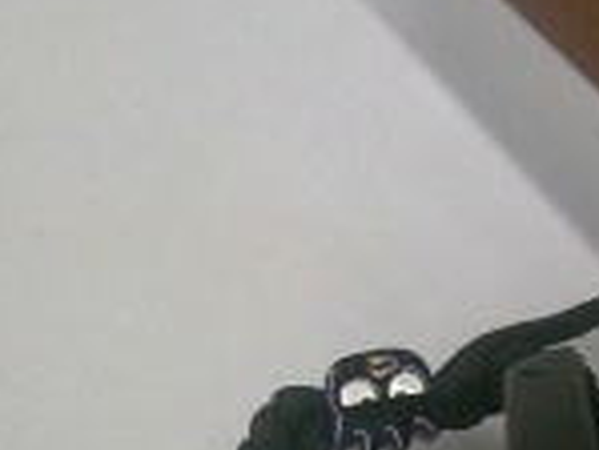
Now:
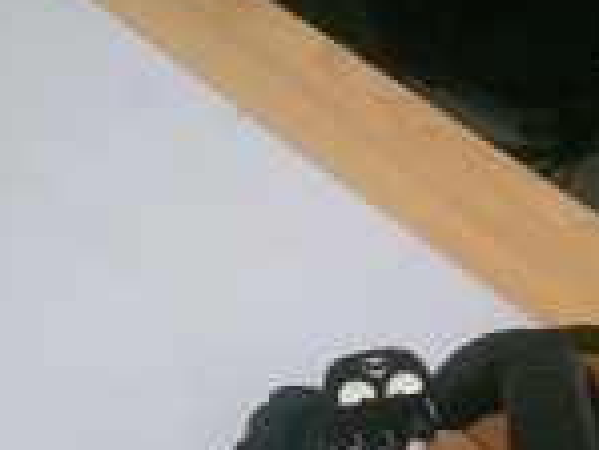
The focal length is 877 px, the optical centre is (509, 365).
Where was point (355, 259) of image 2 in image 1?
out of view
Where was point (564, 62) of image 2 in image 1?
out of view
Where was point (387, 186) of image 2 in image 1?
out of view
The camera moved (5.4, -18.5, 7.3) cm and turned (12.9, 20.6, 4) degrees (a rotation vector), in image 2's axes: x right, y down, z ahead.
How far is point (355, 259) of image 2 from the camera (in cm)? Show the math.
In image 1: out of view, so can't triangulate
Depth by eye ≈ 31.7 cm
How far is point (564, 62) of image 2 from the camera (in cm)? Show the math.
In image 1: out of view, so can't triangulate
Depth by eye ≈ 155.2 cm
